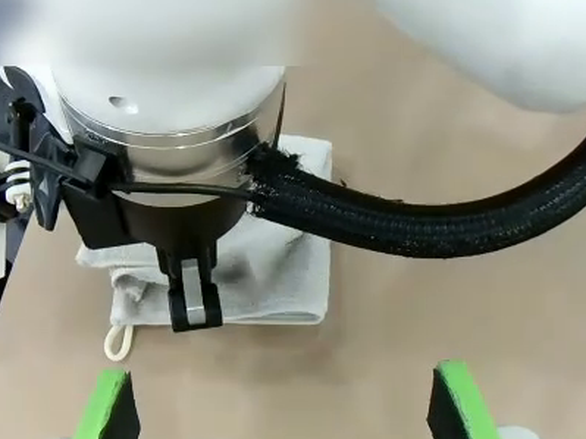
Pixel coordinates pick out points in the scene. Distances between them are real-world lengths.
I want to know how far the spot at pixel column 166, row 259 is from the spot at pixel column 359, row 143.
Answer:
Close to 11.1 inches.
I want to know how far the spot at pixel column 326, row 350 is from the spot at pixel column 461, row 163.
Answer:
Close to 8.7 inches.
I want to know how far the spot at pixel column 257, row 182 is from the spot at pixel column 53, row 328.
Answer:
Close to 11.6 inches.
Does the spot at pixel column 257, row 182 lie beyond 13 inches of the camera? Yes or no?
Answer:
no
Along the viewing direction, how far away is the spot at pixel column 326, row 350?
Answer:
About 15.1 inches.
Ranking the spot at pixel column 166, row 259 and the spot at pixel column 63, row 241 by distance from the camera, which comes out farther?
Answer:
The spot at pixel column 63, row 241 is deeper.
